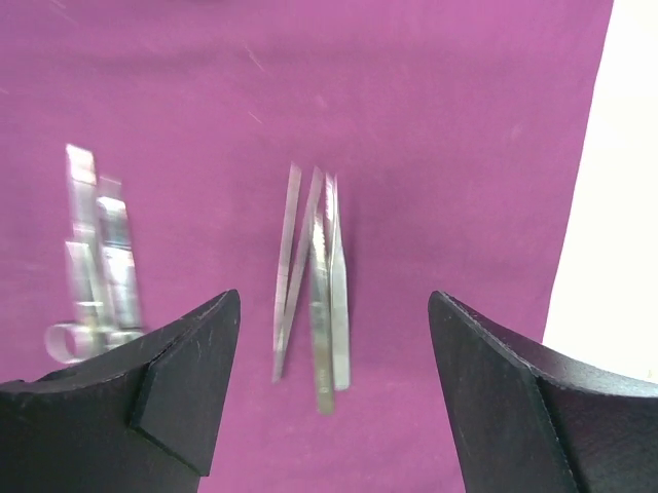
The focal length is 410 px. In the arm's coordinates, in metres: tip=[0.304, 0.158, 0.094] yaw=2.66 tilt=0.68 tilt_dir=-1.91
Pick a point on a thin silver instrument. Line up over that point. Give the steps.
Thin silver instrument: pixel (336, 256)
Going straight down, the gripper lands at: (351, 256)
Error right in the image: about -0.008 m
Error up in the image: about -0.001 m
Image right, in the arm's axes = (cos(yaw), sin(yaw)) = (cos(2.66), sin(2.66)) = (-0.886, 0.463)
Image up, in the arm's axes = (-sin(yaw), cos(yaw)) = (-0.463, -0.886)
Move = error right * image right + error up * image up = -0.008 * (-0.886, 0.463) + (-0.001) * (-0.463, -0.886) = (0.008, -0.003) m
Goal = tip + move = (0.304, 0.158) + (0.008, -0.003) = (0.312, 0.155) m
Length of the move = sqrt(0.008^2 + (-0.003)^2) = 0.009 m
Lined up before the move (within 0.02 m)? 0.009 < 0.02, so yes
